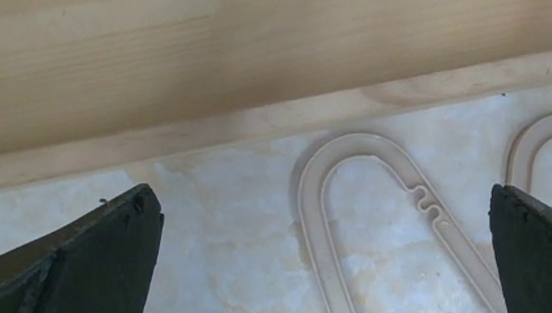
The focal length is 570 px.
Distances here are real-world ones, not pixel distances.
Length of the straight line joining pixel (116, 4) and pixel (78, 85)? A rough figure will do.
~5 centimetres.

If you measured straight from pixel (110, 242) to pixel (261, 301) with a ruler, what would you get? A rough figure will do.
~24 centimetres.

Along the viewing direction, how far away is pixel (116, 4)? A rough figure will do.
~34 centimetres.

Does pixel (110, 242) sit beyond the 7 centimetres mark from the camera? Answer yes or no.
Yes.

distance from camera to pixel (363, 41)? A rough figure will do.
~35 centimetres.

